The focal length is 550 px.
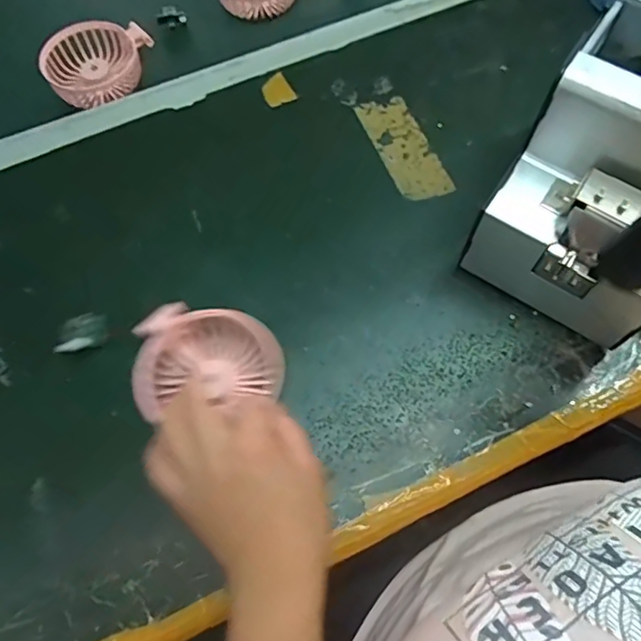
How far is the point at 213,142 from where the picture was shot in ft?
1.546

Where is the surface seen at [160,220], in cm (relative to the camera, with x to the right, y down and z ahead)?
(-13.1, -8.2, 44.9)

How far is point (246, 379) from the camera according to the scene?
1.261 feet

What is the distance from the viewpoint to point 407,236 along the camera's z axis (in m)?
0.436

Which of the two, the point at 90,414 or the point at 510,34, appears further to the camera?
the point at 510,34

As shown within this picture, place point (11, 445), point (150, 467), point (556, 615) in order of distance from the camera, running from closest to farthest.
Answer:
1. point (556, 615)
2. point (150, 467)
3. point (11, 445)

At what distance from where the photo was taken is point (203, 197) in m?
0.452

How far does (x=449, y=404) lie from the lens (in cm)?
38.8

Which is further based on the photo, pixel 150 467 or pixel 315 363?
pixel 315 363

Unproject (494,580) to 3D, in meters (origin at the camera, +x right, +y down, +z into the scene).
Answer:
(0.090, 0.134, 0.284)

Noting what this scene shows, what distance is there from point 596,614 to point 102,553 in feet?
0.929

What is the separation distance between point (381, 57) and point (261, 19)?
6.05 inches

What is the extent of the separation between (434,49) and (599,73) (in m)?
0.246

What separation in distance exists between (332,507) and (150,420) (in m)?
0.131

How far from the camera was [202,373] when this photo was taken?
0.382 meters

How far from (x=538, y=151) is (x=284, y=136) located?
0.215 metres

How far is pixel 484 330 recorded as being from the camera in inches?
16.09

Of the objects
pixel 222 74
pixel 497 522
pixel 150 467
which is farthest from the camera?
pixel 222 74

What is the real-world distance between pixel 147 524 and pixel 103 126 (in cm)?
33.9

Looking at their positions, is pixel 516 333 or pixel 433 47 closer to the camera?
pixel 516 333

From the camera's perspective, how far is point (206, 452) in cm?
31.9

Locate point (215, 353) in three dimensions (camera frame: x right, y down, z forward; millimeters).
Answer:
(-75, 24, 392)

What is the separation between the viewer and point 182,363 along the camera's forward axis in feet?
1.270
